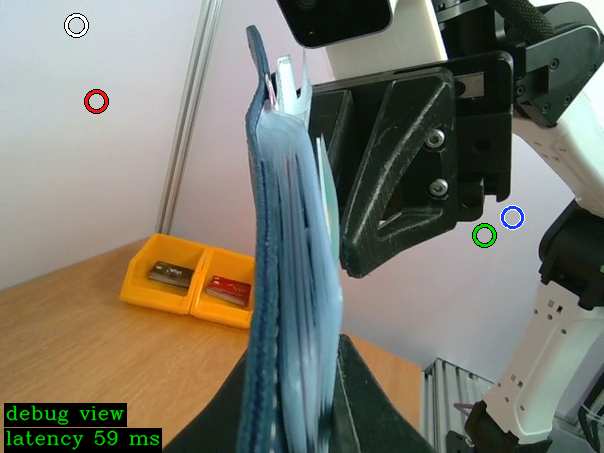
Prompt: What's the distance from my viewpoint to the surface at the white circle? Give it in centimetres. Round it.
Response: 55 centimetres.

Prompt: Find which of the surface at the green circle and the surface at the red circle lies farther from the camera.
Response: The surface at the green circle.

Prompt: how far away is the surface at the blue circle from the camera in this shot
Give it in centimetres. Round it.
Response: 71 centimetres.

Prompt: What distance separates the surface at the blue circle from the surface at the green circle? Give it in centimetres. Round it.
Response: 6 centimetres.

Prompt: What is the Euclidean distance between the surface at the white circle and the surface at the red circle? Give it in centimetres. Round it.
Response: 12 centimetres.

